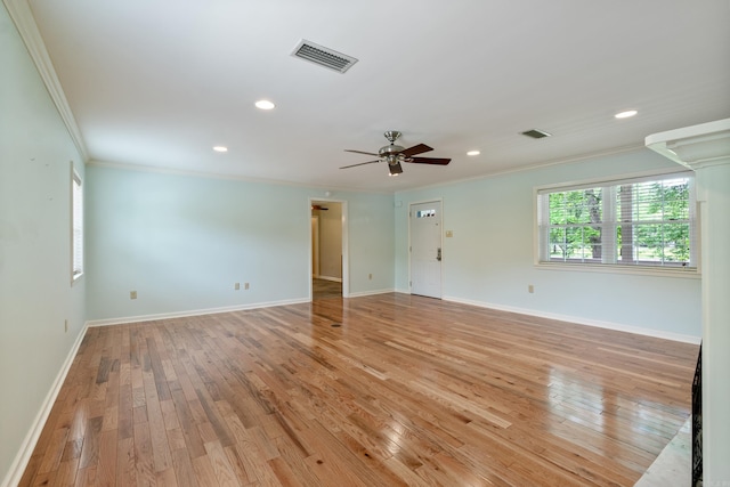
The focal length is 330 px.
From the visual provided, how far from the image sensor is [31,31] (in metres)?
1.82

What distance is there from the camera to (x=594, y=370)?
10.1 feet

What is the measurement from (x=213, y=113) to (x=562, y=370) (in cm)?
396

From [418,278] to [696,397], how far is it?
6003 millimetres

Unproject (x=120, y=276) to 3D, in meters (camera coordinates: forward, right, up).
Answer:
(4.91, -3.59, -0.49)

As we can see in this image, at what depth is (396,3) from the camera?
1665mm

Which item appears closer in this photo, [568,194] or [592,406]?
[592,406]

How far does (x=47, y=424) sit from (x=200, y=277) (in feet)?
11.3

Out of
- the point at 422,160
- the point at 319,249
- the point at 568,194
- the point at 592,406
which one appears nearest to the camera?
the point at 592,406

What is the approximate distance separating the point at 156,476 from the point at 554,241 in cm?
540

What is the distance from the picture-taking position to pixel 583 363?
10.6ft

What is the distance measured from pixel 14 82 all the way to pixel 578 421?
3.82 metres

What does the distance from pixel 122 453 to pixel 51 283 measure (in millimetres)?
1548

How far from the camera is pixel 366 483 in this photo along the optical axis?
1646mm

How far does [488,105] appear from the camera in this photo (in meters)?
2.90

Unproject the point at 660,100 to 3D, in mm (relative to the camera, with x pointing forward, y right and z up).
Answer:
(2803, 2482, 1195)

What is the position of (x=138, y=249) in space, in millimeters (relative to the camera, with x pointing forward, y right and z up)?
(5031, -3408, -86)

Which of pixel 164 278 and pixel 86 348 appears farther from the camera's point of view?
pixel 164 278

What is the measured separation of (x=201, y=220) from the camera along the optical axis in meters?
5.52

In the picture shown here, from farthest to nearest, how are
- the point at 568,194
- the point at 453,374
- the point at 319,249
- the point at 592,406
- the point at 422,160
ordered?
the point at 319,249 → the point at 568,194 → the point at 422,160 → the point at 453,374 → the point at 592,406

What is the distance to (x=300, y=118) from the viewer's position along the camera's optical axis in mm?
3148

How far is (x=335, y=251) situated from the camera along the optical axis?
10.0 meters

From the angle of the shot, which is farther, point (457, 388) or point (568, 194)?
point (568, 194)
